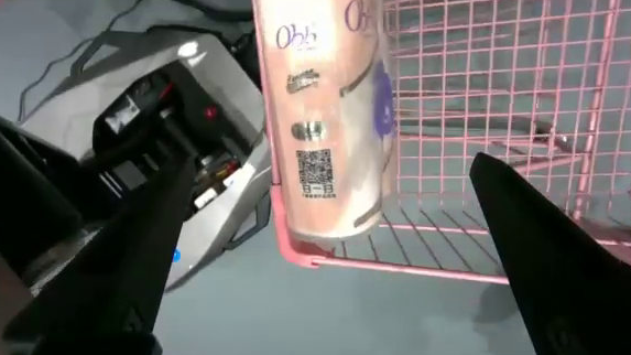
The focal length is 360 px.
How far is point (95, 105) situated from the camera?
2.662 feet

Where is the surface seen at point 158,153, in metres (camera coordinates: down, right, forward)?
(-0.055, -0.363, 0.821)

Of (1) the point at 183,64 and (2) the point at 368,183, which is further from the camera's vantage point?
(1) the point at 183,64

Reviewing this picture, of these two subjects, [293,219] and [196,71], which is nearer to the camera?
[293,219]

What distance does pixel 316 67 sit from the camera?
23.9 cm

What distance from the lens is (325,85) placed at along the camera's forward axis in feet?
0.797

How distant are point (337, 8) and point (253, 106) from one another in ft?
1.882

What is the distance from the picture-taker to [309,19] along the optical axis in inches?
9.05

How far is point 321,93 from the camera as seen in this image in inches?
9.63

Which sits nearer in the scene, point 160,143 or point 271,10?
point 271,10

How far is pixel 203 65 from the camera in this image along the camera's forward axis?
76.4 cm

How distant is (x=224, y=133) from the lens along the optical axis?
0.820m

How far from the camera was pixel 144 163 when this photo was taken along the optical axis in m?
0.798

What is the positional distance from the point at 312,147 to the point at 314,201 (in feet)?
0.136

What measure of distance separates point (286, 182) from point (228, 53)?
560 mm

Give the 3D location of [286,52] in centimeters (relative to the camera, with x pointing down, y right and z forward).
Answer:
(-8.4, -1.9, 24.2)

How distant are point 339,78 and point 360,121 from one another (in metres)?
0.035

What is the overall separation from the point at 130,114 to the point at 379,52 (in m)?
0.753

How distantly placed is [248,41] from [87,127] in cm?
42.8

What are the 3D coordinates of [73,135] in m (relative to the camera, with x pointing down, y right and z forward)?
(-0.100, -0.567, 0.823)

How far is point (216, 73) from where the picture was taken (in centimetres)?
76.6
